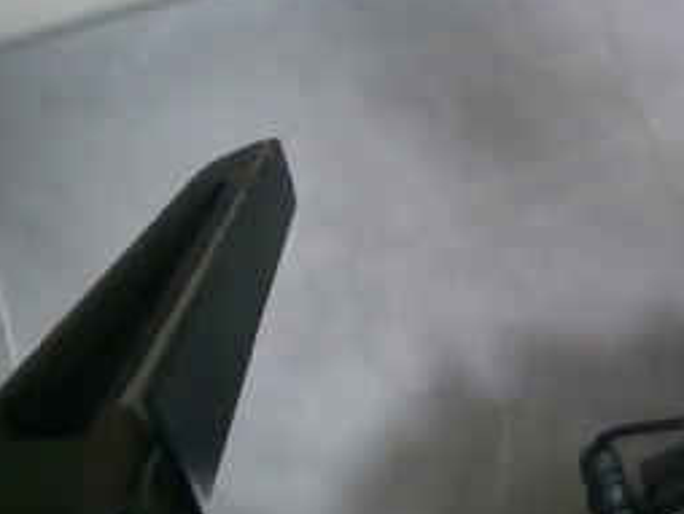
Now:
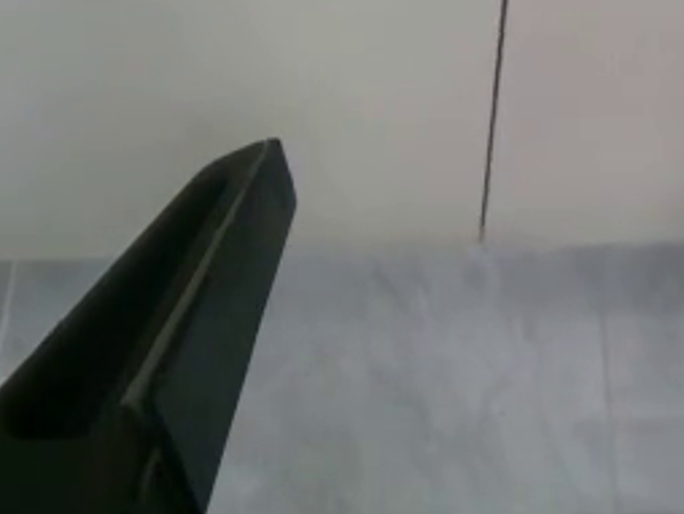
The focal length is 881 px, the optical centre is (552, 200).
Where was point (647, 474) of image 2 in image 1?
[661, 114]
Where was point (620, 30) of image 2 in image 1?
out of view
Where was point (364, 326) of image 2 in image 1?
[331, 48]
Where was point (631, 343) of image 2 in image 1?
out of view
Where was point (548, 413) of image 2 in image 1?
[546, 82]
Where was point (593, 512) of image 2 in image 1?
[619, 163]
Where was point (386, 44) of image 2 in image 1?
out of view
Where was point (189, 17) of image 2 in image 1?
out of view
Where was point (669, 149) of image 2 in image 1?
out of view
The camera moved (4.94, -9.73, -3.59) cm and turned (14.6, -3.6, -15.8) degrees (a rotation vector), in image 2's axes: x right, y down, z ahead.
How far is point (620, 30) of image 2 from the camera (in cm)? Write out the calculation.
In image 1: out of view, so can't triangulate
Depth by eye ~ 47.3 cm
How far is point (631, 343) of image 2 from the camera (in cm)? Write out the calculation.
In image 1: out of view, so can't triangulate
Depth by eye ~ 86.8 cm
